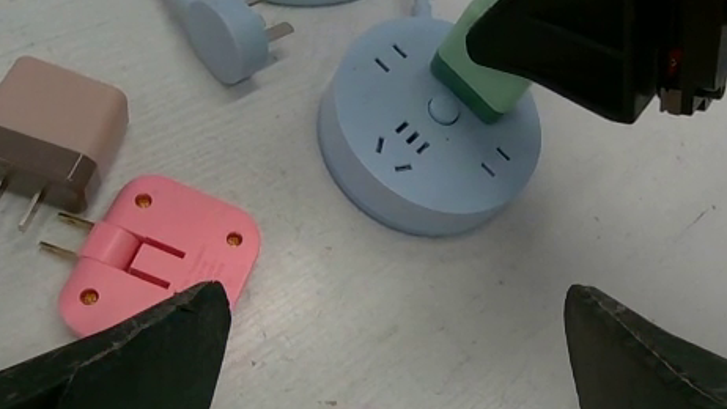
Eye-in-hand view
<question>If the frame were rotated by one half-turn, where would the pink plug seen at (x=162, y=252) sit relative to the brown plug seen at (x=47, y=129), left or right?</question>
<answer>left</answer>
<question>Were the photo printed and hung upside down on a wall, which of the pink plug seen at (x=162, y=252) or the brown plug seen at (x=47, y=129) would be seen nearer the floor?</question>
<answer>the brown plug</answer>
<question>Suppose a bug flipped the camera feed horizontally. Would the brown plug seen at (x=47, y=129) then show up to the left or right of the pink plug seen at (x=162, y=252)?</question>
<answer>right</answer>
